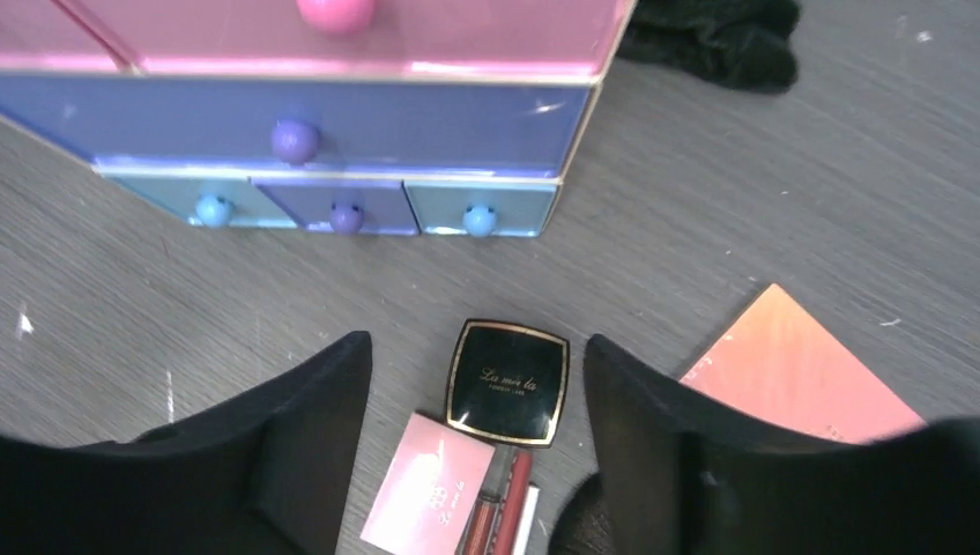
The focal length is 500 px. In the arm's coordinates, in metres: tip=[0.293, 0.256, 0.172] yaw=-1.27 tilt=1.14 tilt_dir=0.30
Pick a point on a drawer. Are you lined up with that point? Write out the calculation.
Drawer: at (460, 208)
Going straight down, the gripper lands at: (477, 380)
Gap right in the image ~ -0.010 m
Gap up in the image ~ 0.090 m
Image right, in the arm's axes = (cos(yaw), sin(yaw)) = (cos(-1.27), sin(-1.27)) = (0.296, -0.955)
Image up, in the arm's axes = (-sin(yaw), cos(yaw)) = (0.955, 0.296)
Move = gap right * image right + gap up * image up = -0.010 * (0.296, -0.955) + 0.090 * (0.955, 0.296) = (0.083, 0.036) m
New position = tip + move = (0.293, 0.256) + (0.083, 0.036) = (0.376, 0.292) m
Length of the move = sqrt(0.083**2 + 0.036**2) = 0.090 m
Lined up (within 0.02 m)? 0.090 >= 0.02, so no
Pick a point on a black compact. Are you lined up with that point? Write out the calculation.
Black compact: at (509, 370)
Going straight down, the gripper lands at: (477, 380)
Gap right in the image ~ 0.017 m
Gap up in the image ~ 0.005 m
Image right, in the arm's axes = (cos(yaw), sin(yaw)) = (cos(-1.27), sin(-1.27)) = (0.296, -0.955)
Image up, in the arm's axes = (-sin(yaw), cos(yaw)) = (0.955, 0.296)
Move = gap right * image right + gap up * image up = 0.017 * (0.296, -0.955) + 0.005 * (0.955, 0.296) = (0.010, -0.015) m
New position = tip + move = (0.293, 0.256) + (0.010, -0.015) = (0.303, 0.241) m
Length of the move = sqrt(0.010**2 + (-0.015)**2) = 0.018 m
Lined up (within 0.02 m)? 0.018 < 0.02, so yes
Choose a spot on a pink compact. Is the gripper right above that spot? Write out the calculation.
Pink compact: at (437, 471)
Going straight down, the gripper lands at: (477, 380)
Gap right in the image ~ -0.023 m
Gap up in the image ~ -0.050 m
Image right, in the arm's axes = (cos(yaw), sin(yaw)) = (cos(-1.27), sin(-1.27)) = (0.296, -0.955)
Image up, in the arm's axes = (-sin(yaw), cos(yaw)) = (0.955, 0.296)
Move = gap right * image right + gap up * image up = -0.023 * (0.296, -0.955) + (-0.050) * (0.955, 0.296) = (-0.055, 0.007) m
New position = tip + move = (0.293, 0.256) + (-0.055, 0.007) = (0.238, 0.263) m
Length of the move = sqrt((-0.055)**2 + 0.007**2) = 0.055 m
Lined up (within 0.02 m)? 0.055 >= 0.02, so no
